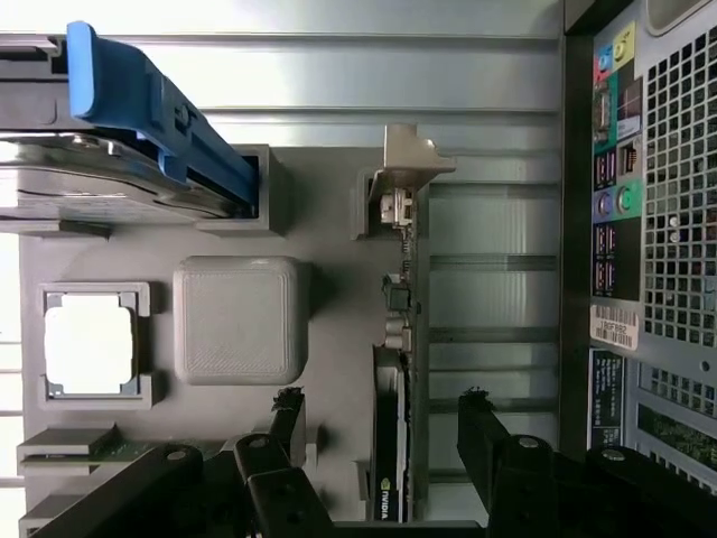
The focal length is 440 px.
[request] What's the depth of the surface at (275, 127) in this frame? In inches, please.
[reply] 9.5 in.
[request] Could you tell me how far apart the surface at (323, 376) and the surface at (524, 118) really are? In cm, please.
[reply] I get 17.9 cm.
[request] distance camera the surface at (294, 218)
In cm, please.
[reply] I'd say 23.7 cm.
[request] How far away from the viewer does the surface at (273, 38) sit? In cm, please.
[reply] Roughly 24.0 cm.
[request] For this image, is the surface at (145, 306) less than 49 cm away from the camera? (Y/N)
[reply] Y
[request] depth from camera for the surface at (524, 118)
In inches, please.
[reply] It's roughly 9.5 in from the lens.
